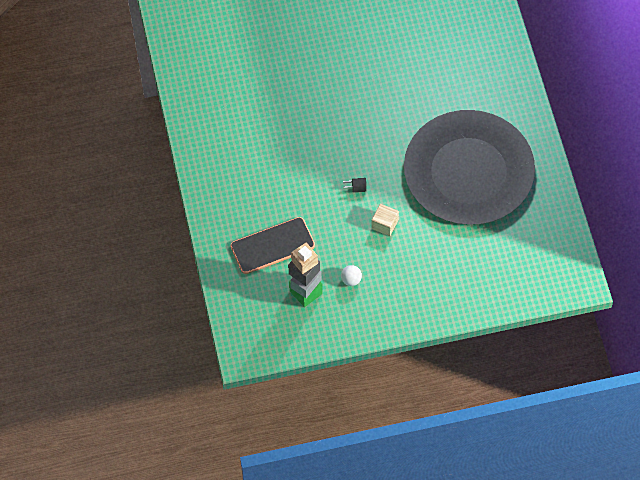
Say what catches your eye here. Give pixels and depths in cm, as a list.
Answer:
- plate (469, 167): 426.8 cm
- phone (271, 245): 419.0 cm

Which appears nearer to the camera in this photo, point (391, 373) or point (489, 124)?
point (489, 124)

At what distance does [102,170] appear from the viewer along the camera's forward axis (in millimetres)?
5110

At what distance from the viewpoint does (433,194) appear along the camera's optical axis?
4236 mm

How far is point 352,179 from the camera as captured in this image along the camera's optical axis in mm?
4232

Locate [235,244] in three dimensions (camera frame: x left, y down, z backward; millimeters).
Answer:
(164, 9, -4192)

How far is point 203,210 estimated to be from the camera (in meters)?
4.24

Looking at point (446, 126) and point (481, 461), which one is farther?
point (446, 126)

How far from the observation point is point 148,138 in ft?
16.89

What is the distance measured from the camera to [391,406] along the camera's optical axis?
4.83 meters

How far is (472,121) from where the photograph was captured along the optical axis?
4303 millimetres

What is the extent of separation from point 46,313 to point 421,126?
1112mm

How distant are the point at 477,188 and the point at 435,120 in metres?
0.17

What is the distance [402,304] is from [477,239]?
0.20 metres

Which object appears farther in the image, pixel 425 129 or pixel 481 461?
pixel 425 129

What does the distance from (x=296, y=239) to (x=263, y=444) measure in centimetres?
75.2

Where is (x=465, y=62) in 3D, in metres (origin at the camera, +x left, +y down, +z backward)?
(-0.296, -0.361, -4.383)

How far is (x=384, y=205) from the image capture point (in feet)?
13.75
